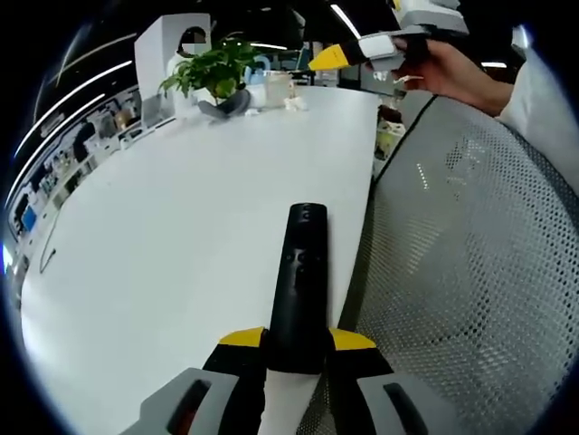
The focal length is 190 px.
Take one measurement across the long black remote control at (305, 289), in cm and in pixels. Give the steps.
True size ~ 3.2 cm
Edge pixels: (276, 289), (327, 289)
Size in pixels = 327 - 276 = 51 px
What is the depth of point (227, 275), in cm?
15.1
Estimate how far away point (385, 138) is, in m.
0.849
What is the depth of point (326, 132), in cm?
36.3
